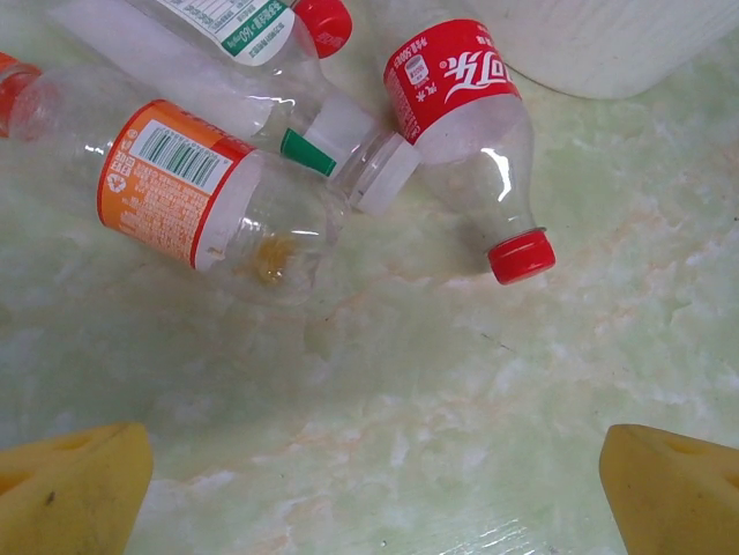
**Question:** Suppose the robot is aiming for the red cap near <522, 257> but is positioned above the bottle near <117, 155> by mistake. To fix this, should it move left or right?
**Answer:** right

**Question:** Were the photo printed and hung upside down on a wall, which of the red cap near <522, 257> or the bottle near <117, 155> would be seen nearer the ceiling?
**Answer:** the red cap

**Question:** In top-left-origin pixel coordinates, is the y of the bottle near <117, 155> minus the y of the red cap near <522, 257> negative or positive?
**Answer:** negative

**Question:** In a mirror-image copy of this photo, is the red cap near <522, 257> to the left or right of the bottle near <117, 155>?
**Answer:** left

